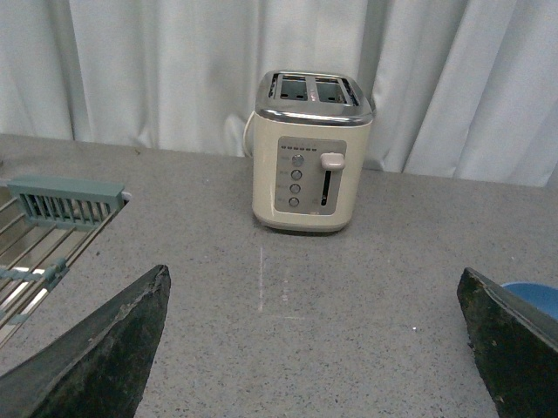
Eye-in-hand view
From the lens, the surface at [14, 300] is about 41.2 centimeters away.
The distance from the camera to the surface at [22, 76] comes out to 67.0 centimeters.
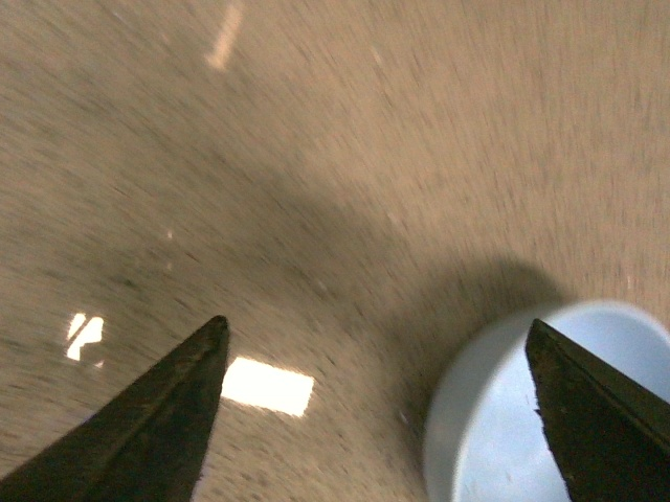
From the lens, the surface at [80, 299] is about 14.7 centimeters away.
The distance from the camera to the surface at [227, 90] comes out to 16.9 centimeters.
